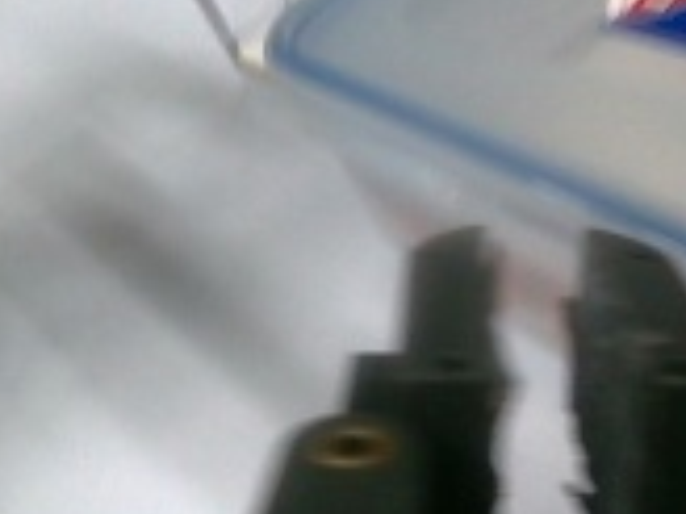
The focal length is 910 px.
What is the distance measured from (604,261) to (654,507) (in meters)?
0.045

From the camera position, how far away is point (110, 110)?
368 millimetres

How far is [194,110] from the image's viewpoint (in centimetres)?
34.6

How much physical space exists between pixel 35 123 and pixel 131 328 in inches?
5.47

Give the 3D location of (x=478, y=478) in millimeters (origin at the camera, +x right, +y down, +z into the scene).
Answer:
(13, 21, 84)

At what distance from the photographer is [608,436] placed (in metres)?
0.092

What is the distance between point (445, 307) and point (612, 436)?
2.3 centimetres

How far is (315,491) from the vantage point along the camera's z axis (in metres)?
0.074

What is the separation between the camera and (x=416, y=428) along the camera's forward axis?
0.273 ft

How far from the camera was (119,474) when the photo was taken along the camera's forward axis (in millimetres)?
245

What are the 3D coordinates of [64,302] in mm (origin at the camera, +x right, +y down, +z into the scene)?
(-87, 15, 300)

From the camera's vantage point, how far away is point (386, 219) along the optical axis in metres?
0.270

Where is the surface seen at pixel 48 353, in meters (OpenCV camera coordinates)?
(-0.088, 0.029, 0.286)

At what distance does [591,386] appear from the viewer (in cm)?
10.4

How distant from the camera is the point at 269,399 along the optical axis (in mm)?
244
